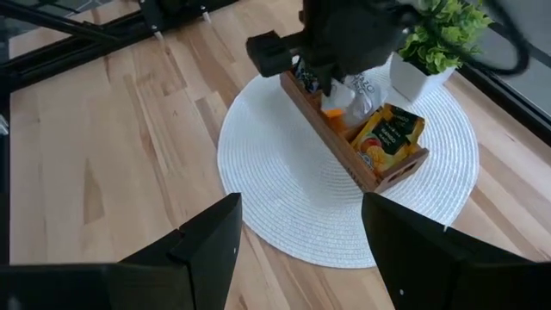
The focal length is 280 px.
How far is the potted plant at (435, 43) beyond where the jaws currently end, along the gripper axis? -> 10.5 inches
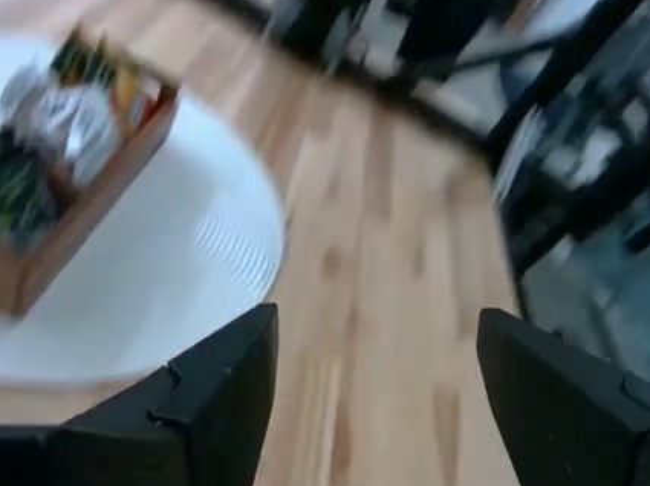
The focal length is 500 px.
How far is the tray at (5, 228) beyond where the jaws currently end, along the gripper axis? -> 7.2 inches
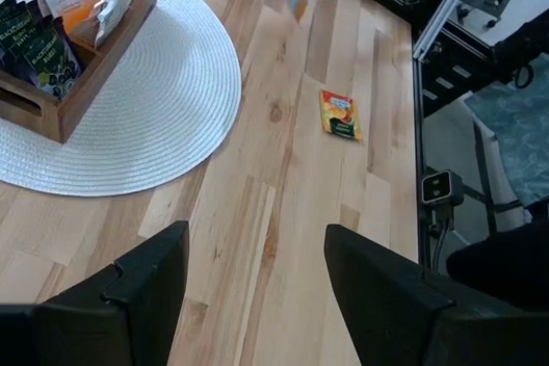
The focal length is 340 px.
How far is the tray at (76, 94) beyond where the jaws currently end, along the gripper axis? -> 8.7 inches
